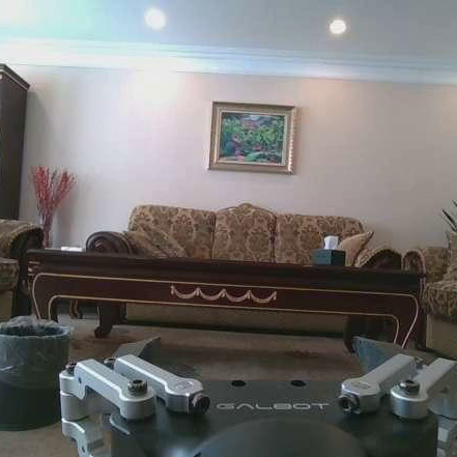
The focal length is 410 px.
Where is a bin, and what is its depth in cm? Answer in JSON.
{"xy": [27, 374], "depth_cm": 108.1}
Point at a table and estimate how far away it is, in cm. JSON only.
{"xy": [224, 291], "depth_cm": 165.7}
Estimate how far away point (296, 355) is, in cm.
213.8
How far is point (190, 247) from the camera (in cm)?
331.6
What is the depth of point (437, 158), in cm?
363.3
